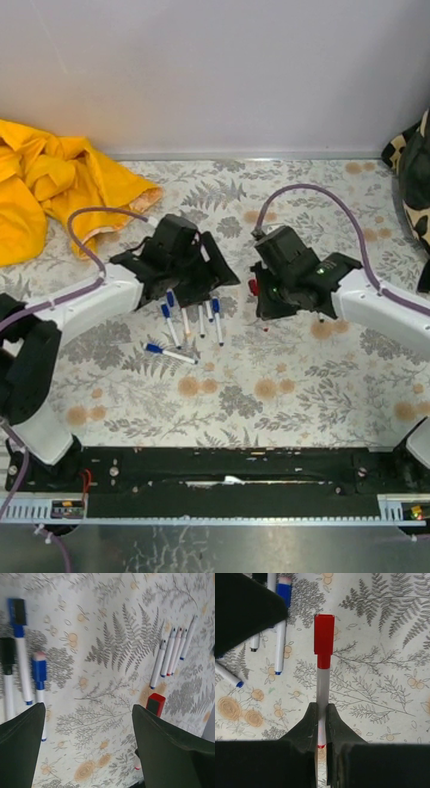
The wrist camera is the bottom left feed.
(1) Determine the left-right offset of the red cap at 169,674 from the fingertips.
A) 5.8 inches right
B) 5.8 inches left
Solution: A
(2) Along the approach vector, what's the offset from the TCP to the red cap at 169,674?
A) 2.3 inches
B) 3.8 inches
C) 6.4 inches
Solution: C
